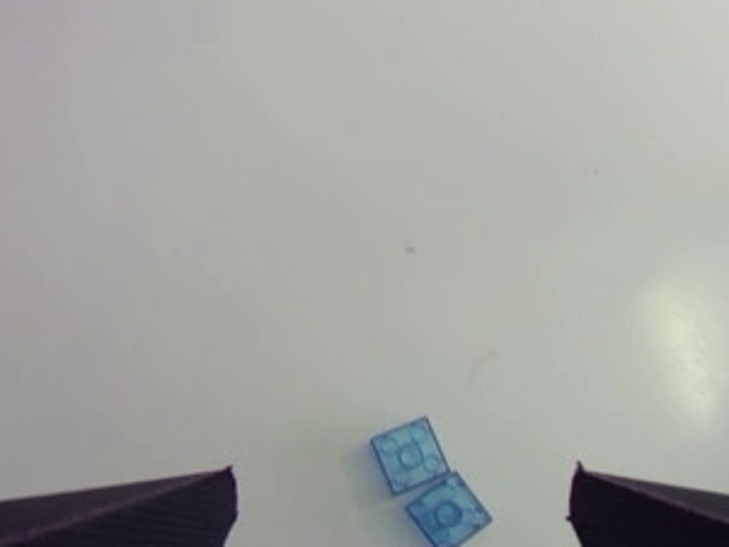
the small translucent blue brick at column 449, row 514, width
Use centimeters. Around 3.0 centimeters, I'd say.
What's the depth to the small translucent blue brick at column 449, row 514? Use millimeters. 258 millimeters, roughly.
